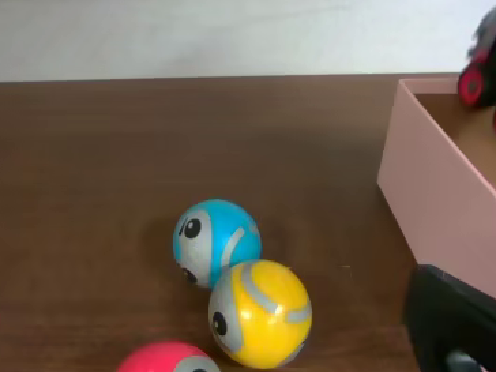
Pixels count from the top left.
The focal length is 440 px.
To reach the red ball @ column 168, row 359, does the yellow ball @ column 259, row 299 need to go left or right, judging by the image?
left
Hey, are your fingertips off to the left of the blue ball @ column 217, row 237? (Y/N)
Y
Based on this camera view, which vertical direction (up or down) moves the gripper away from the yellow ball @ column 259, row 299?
up
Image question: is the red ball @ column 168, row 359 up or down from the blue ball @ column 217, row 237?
down
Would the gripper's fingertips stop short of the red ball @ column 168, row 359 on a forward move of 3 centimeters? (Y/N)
Y
